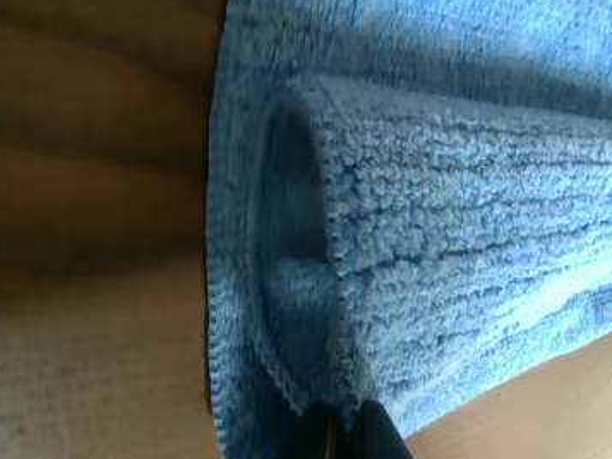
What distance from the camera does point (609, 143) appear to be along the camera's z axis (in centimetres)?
16.6

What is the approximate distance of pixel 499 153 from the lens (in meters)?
0.130

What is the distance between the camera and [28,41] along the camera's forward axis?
8.2 cm

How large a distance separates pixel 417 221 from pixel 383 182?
14 mm

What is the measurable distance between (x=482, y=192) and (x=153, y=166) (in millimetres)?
74

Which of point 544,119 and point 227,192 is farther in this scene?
point 544,119

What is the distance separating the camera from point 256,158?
112 millimetres

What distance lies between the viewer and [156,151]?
0.327ft

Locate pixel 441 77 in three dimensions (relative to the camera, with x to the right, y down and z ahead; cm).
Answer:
(3.5, -3.9, 14.2)

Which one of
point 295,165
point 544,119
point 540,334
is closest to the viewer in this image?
point 295,165

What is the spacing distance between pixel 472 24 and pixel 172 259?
9.7 centimetres

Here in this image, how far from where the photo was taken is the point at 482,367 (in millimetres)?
179

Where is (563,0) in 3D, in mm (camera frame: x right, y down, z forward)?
(78, -70, 164)

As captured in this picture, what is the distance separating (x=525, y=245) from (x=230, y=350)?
8.2 cm

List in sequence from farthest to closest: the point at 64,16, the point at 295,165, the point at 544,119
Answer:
the point at 544,119 → the point at 295,165 → the point at 64,16

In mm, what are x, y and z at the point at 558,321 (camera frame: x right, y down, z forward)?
(96, 35, 207)

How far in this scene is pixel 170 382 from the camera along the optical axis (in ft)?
0.383

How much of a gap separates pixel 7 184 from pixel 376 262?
0.063 metres

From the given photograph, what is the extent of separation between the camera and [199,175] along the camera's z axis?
0.106 metres

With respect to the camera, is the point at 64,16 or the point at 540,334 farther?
the point at 540,334

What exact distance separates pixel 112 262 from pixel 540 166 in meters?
0.107

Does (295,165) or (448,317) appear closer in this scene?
(295,165)

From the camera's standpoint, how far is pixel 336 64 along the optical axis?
0.389 feet
